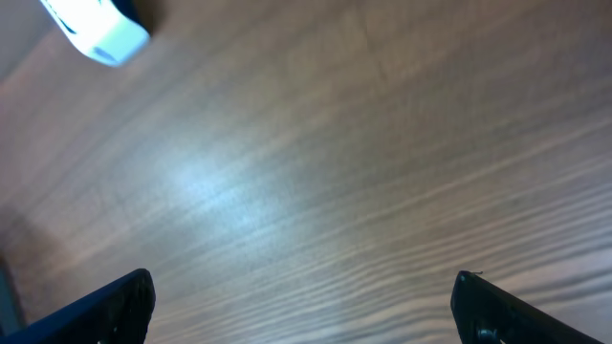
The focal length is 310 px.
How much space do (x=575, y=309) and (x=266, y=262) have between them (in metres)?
0.322

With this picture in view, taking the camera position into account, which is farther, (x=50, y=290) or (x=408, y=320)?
(x=50, y=290)

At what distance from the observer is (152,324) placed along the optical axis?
481 millimetres

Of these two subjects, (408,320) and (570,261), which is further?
(408,320)

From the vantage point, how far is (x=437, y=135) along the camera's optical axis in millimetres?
320

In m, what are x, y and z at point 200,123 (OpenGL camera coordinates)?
(-0.142, 0.066, -0.427)

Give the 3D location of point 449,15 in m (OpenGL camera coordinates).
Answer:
(0.148, 0.157, -0.310)

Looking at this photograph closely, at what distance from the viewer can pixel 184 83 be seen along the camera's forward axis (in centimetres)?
43.4

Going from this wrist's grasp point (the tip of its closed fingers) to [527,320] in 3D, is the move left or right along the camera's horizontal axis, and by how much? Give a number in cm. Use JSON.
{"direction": "right", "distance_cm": 4.7}

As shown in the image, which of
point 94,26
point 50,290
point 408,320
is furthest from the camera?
point 50,290

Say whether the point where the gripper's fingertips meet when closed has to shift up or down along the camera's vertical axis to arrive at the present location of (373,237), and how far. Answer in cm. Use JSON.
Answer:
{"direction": "down", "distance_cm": 4.0}

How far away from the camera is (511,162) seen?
297 mm

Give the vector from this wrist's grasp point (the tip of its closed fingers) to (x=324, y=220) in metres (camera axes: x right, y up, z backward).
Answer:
(0.026, -0.023, -0.275)

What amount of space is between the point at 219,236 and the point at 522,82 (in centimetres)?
39.1

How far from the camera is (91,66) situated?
0.501 m

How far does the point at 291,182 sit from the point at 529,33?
28.4cm

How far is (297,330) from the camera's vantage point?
15.35 inches

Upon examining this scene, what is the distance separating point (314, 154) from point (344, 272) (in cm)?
14.4

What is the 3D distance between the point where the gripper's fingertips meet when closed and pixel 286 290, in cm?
32.1

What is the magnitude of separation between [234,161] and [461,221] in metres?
0.277

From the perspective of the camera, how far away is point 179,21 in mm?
432

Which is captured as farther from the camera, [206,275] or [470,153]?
[206,275]

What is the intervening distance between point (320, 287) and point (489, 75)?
294 mm

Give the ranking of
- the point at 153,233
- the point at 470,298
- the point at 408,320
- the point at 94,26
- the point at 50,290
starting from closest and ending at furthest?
1. the point at 470,298
2. the point at 408,320
3. the point at 94,26
4. the point at 153,233
5. the point at 50,290

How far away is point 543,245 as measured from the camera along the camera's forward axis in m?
0.291

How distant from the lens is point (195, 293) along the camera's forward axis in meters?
0.447

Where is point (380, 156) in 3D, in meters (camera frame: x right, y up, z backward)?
(0.085, 0.017, -0.342)
